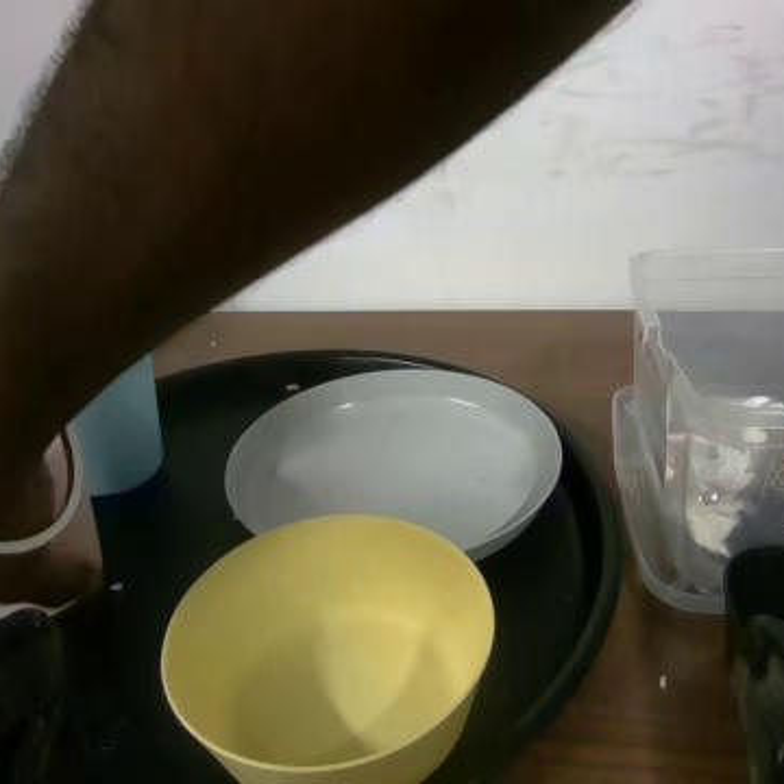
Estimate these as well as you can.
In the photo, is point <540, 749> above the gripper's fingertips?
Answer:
Nope
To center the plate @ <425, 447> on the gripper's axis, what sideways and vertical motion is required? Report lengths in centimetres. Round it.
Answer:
2 right, then 14 down
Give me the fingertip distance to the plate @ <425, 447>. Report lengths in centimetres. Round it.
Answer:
34
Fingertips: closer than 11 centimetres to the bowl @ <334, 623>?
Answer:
Nope
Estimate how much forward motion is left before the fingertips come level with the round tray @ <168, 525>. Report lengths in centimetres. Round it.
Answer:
25
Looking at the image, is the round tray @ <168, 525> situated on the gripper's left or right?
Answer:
left
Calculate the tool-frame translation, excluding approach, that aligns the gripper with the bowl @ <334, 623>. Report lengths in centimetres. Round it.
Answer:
3 left, then 15 down
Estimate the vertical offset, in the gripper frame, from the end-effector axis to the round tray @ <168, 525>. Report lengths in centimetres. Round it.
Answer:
16 down
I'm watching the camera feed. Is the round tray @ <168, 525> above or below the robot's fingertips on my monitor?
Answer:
Above
